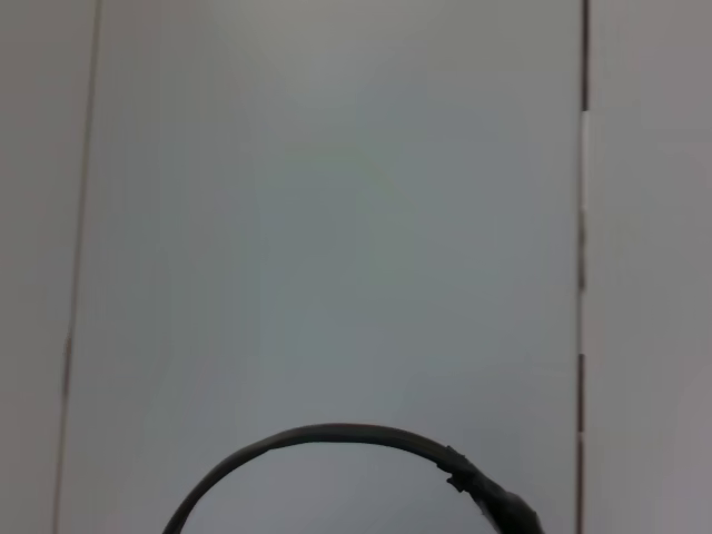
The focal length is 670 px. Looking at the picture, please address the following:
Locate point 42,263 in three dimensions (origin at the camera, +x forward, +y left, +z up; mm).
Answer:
(572, 270, 5)

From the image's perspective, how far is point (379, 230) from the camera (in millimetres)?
474

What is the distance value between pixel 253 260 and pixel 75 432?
20.8 centimetres

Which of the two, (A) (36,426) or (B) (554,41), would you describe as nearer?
(B) (554,41)

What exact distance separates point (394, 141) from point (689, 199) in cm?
19.3

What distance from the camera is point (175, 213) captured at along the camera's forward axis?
53.2cm

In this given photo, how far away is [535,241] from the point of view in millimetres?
437

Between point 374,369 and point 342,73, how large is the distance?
0.710 feet

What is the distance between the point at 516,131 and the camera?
1.474 feet

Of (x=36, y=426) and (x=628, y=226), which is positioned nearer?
(x=628, y=226)

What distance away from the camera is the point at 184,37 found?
546 millimetres

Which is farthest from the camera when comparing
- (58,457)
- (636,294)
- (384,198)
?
(58,457)

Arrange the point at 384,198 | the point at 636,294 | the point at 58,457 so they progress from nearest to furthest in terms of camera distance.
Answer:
the point at 636,294 < the point at 384,198 < the point at 58,457

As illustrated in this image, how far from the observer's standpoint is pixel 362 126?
48.6 centimetres

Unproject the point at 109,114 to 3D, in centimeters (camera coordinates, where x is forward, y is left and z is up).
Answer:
(56.3, 21.0, 12.8)

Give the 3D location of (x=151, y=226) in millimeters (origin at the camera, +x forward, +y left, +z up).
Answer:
(538, 168, 34)

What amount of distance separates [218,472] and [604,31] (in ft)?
1.334

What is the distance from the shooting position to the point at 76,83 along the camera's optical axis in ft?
1.892

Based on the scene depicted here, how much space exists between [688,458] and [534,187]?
187 mm

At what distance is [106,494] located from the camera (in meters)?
0.533

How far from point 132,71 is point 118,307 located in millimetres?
194

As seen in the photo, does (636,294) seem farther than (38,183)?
No

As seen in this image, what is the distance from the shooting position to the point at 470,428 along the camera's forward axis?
0.439m
